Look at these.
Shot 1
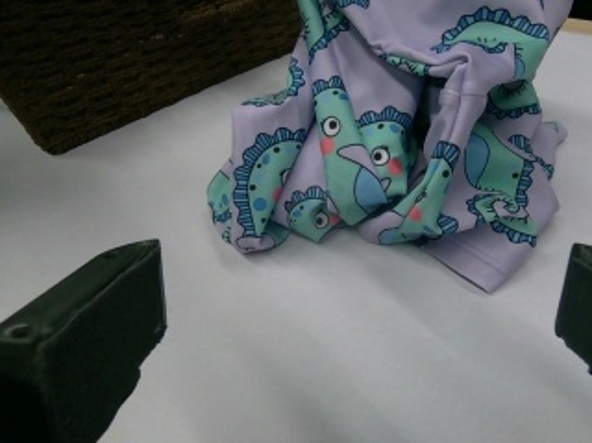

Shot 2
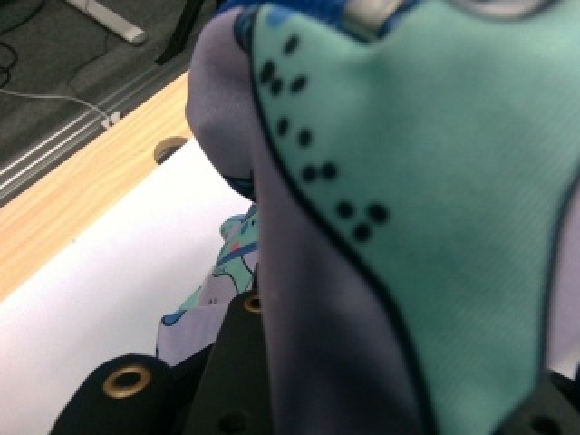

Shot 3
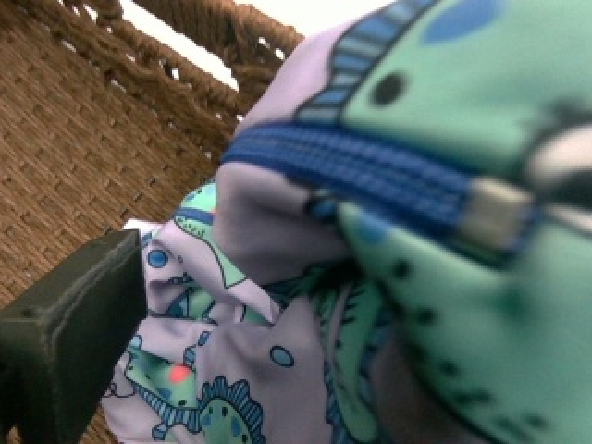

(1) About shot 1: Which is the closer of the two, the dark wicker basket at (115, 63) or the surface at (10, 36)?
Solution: The surface at (10, 36).
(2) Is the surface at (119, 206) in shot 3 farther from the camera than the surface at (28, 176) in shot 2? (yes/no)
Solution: No.
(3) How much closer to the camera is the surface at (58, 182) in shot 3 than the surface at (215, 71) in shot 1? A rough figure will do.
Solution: 16 centimeters.
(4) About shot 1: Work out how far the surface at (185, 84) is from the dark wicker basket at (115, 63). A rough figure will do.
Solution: 6 centimeters.
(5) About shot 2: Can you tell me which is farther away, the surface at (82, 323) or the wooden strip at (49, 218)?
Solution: The wooden strip at (49, 218).
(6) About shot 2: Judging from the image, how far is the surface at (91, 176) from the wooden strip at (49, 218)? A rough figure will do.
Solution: 6 centimeters.
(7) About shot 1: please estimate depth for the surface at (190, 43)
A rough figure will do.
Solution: 37 centimeters.
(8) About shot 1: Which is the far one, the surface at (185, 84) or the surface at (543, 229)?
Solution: The surface at (185, 84).
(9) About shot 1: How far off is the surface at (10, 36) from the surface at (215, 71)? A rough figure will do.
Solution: 16 centimeters.
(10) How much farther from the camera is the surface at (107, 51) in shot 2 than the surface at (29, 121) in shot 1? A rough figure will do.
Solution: 111 centimeters.
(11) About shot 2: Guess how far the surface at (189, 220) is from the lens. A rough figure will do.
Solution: 42 centimeters.
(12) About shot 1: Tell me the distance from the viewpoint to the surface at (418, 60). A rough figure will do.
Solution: 17 centimeters.
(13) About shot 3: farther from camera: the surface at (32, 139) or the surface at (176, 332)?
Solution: The surface at (32, 139).
